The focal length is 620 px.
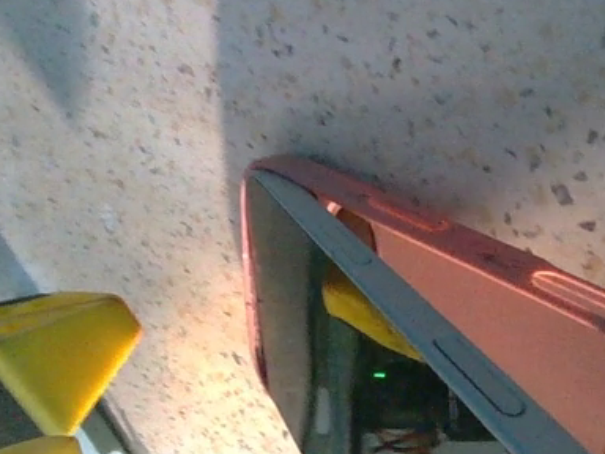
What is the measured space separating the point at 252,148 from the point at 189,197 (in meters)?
0.036

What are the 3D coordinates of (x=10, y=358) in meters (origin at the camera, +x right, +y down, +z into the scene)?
(-0.076, 0.034, 0.164)

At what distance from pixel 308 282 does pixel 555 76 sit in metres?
0.061

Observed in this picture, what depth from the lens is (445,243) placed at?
0.381 feet

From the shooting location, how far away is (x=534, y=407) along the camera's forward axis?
0.077 m

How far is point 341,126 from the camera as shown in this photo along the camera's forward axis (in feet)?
0.489

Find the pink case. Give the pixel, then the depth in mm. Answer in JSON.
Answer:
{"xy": [583, 358], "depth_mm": 95}

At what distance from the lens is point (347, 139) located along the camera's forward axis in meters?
0.149

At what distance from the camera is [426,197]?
0.139 metres

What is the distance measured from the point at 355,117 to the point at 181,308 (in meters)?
0.106

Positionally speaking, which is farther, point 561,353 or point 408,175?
point 408,175

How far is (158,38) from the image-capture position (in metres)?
0.183

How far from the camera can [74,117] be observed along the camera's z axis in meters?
0.225

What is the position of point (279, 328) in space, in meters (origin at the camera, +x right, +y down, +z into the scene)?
(-0.005, 0.024, 0.146)

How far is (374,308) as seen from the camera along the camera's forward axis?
0.329 ft

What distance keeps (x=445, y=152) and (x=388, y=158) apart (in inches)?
0.58

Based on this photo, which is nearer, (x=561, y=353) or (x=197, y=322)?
(x=561, y=353)

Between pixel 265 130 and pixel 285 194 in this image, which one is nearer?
pixel 285 194
